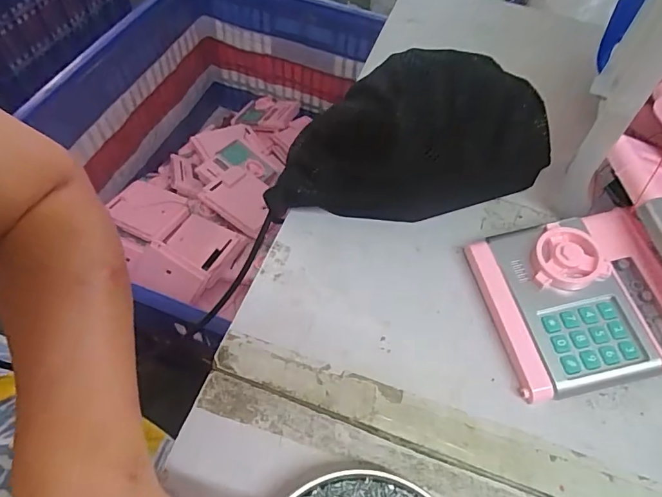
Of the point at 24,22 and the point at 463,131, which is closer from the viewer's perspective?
the point at 463,131

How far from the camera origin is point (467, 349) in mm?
341

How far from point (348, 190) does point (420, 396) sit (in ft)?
0.555

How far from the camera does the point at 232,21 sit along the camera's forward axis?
115.7 cm

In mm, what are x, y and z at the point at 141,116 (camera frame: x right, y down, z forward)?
(-453, -316, 1085)

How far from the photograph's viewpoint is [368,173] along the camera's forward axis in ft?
1.184

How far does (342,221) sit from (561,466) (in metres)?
0.241

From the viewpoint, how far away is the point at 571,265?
1.112 ft

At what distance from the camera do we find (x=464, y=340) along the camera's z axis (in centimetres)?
34.4

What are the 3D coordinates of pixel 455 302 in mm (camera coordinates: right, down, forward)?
(99, 43, 361)

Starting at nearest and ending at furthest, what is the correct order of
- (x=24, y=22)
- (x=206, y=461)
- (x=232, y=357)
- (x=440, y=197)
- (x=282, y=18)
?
(x=206, y=461)
(x=232, y=357)
(x=440, y=197)
(x=282, y=18)
(x=24, y=22)

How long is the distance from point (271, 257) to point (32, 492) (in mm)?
217

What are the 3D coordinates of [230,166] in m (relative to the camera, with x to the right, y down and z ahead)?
(-0.232, -0.190, 1.049)

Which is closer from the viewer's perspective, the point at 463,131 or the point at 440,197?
the point at 463,131

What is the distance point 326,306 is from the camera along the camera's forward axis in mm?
349

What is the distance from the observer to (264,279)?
0.359 metres

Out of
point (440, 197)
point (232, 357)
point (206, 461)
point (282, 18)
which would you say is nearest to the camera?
point (206, 461)

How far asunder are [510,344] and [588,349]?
0.052 meters

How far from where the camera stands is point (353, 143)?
1.136ft

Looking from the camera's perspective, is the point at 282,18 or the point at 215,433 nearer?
the point at 215,433

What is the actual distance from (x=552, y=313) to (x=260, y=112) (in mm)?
1083

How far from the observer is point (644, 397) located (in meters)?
0.330

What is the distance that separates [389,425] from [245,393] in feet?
0.333
